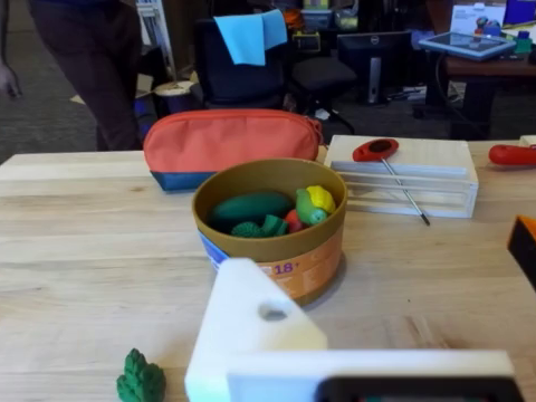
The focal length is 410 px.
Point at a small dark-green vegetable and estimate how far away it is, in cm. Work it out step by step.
Pixel: (139, 379)
Opposite edges: (120, 375), (164, 375)
Size in pixels = 164 − 120 = 44 px
Actual size ≈ 3.2 cm
Distance = focal length × actual size / size in pixels = 410 × 3.2 / 44 = 29.8 cm
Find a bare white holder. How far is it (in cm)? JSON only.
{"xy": [444, 165], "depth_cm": 50.4}
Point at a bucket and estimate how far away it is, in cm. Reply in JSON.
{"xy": [268, 228], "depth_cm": 36.9}
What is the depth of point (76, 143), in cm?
297.6
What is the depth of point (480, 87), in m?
1.532
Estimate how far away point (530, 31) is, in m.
1.580
